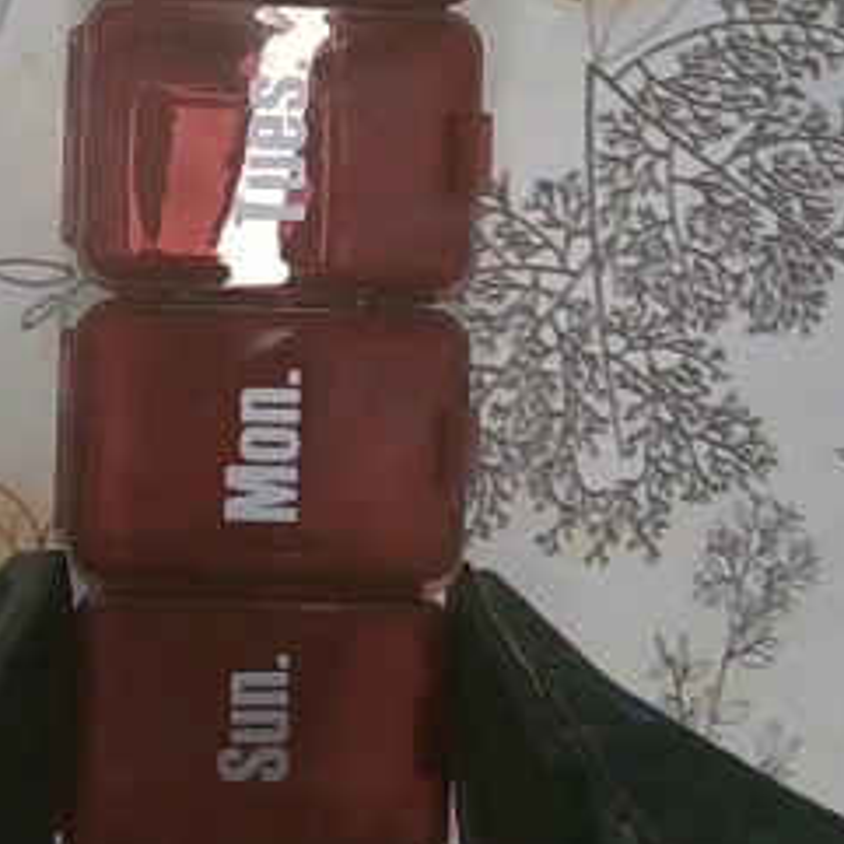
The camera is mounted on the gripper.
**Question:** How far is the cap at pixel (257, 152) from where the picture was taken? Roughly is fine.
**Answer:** 13 cm

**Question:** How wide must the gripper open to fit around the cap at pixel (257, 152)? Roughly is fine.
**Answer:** 3 cm

